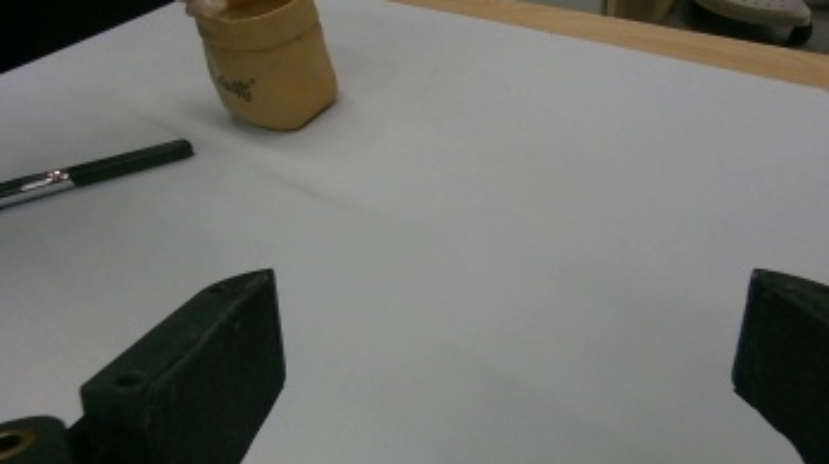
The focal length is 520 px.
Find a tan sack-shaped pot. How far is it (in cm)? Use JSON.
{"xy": [263, 41], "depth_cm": 30.9}
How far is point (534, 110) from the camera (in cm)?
34.5
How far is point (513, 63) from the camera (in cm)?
39.3
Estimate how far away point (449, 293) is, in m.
0.24
